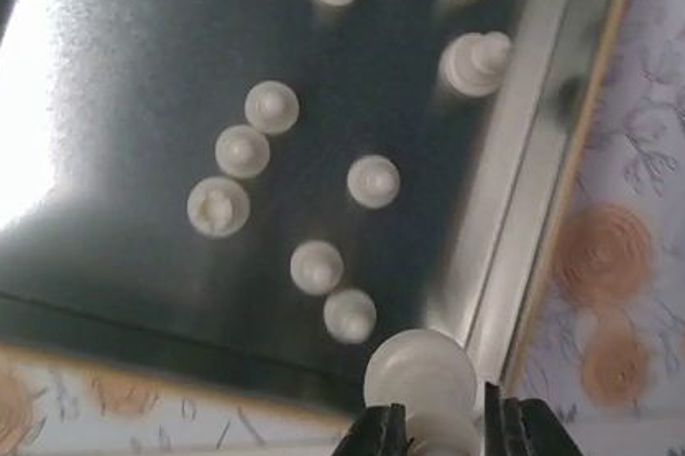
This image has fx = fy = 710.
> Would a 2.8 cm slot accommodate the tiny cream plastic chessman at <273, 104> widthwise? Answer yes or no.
Yes
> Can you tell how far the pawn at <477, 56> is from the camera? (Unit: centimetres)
Its depth is about 21.4 cm.
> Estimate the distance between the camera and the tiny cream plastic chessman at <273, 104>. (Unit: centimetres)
21.5 cm or so.
